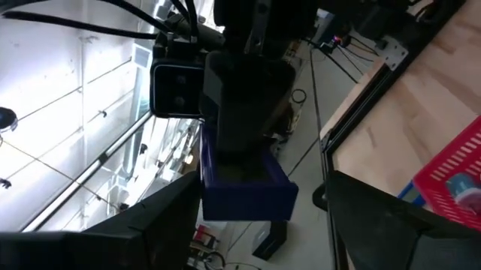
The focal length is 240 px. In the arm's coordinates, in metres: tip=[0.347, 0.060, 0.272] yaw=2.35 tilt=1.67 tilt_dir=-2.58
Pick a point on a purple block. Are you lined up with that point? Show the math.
Purple block: at (248, 184)
Going straight down, the gripper lands at: (265, 179)
Gap right in the picture ~ -0.001 m
Gap up in the picture ~ -0.014 m
Picture right, in the arm's axes = (cos(yaw), sin(yaw)) = (cos(2.35), sin(2.35)) = (-0.703, 0.711)
Picture up, in the arm's axes = (-sin(yaw), cos(yaw)) = (-0.711, -0.703)
Move = gap right * picture right + gap up * picture up = -0.001 * (-0.703, 0.711) + (-0.014) * (-0.711, -0.703) = (0.011, 0.009) m
Goal = tip + move = (0.347, 0.060) + (0.011, 0.009) = (0.358, 0.069) m
Length of the move = sqrt(0.011**2 + 0.009**2) = 0.014 m
Lined up (within 0.02 m)? 0.014 < 0.02, so yes
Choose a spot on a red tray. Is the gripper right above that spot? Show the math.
Red tray: at (451, 162)
Going straight down, the gripper lands at: (265, 179)
Gap right in the picture ~ 0.074 m
Gap up in the picture ~ 0.196 m
Picture right, in the arm's axes = (cos(yaw), sin(yaw)) = (cos(2.35), sin(2.35)) = (-0.703, 0.711)
Picture up, in the arm's axes = (-sin(yaw), cos(yaw)) = (-0.711, -0.703)
Move = gap right * picture right + gap up * picture up = 0.074 * (-0.703, 0.711) + 0.196 * (-0.711, -0.703) = (-0.191, -0.085) m
Goal = tip + move = (0.347, 0.060) + (-0.191, -0.085) = (0.156, -0.025) m
Length of the move = sqrt((-0.191)**2 + (-0.085)**2) = 0.209 m
Lined up (within 0.02 m)? 0.209 >= 0.02, so no
